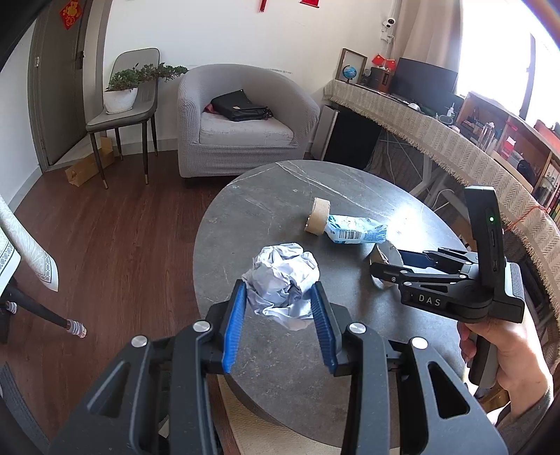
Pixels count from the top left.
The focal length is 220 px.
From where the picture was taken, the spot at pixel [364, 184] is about 39.7 cm away.
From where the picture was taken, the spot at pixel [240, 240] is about 23.2 cm away.
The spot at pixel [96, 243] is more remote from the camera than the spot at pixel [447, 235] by 39.3 cm.
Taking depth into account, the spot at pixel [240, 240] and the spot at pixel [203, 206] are 88.5 cm apart.
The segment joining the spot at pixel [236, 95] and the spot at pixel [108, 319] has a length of 135.9 cm.
